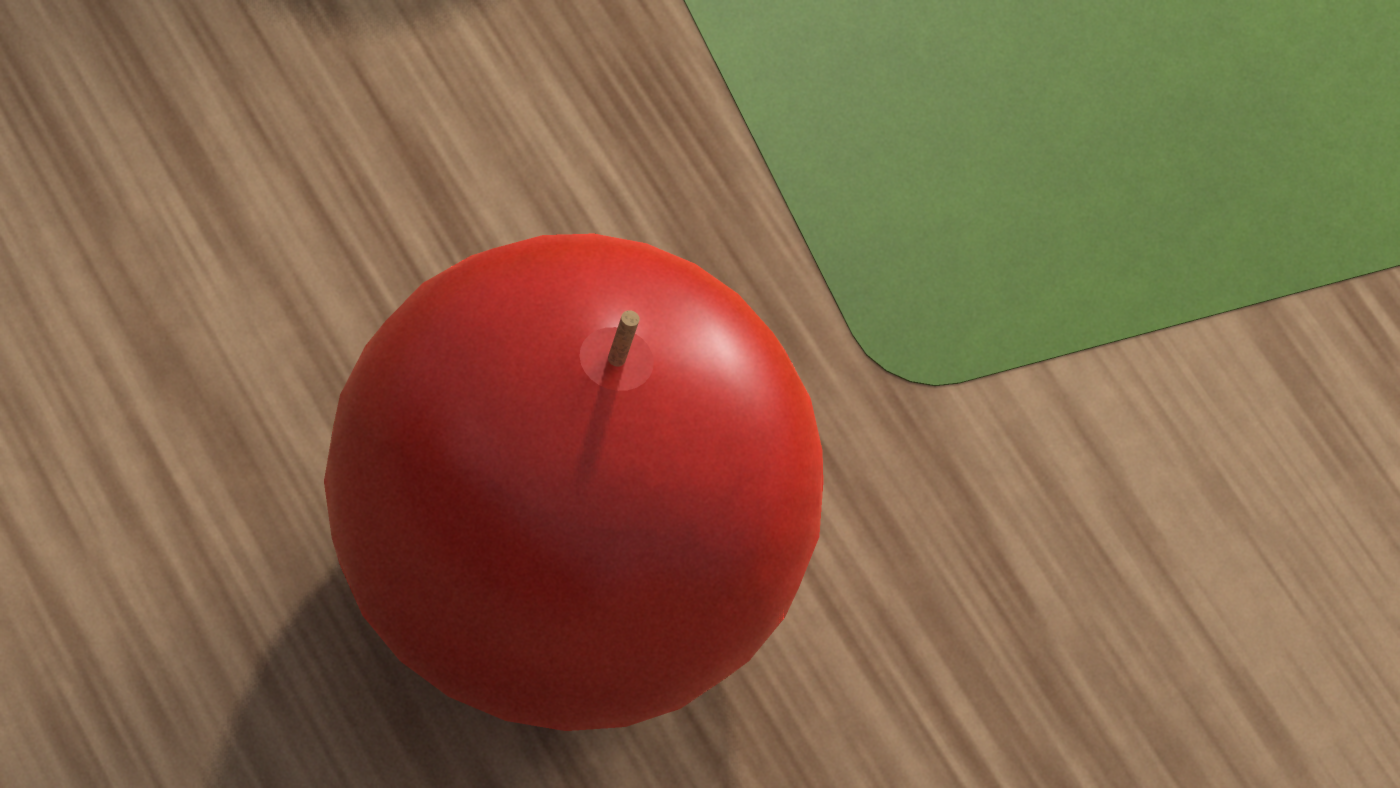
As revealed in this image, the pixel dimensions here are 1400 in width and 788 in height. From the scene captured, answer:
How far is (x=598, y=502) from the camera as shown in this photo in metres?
0.466

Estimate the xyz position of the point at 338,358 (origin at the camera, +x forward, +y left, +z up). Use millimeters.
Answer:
(543, 57, 6)

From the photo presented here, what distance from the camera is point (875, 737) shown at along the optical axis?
1.726 feet

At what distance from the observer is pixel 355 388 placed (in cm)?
48.7

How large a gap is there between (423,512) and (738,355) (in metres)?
0.049

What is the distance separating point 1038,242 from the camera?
58.3 cm

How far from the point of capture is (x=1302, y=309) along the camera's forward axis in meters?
0.587

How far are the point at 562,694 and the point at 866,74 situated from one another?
0.518 ft

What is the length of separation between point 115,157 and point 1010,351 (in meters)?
0.149

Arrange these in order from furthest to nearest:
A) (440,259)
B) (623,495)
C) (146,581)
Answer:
(440,259) > (146,581) > (623,495)

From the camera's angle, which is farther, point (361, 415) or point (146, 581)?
point (146, 581)

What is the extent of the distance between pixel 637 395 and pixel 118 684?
94 mm

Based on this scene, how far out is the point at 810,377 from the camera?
55.9 centimetres

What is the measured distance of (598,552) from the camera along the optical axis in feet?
1.530

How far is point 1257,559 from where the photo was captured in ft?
1.830

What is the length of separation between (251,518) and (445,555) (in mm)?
64

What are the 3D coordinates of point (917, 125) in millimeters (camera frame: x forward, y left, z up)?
(591, -37, 46)

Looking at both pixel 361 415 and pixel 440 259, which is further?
pixel 440 259

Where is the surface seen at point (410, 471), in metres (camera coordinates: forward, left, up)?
(0.472, 0.040, -0.011)

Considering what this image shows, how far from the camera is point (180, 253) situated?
54.7 centimetres

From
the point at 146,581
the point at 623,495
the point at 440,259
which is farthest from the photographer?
the point at 440,259

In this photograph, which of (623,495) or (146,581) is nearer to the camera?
(623,495)

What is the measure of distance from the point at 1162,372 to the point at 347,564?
15.5cm
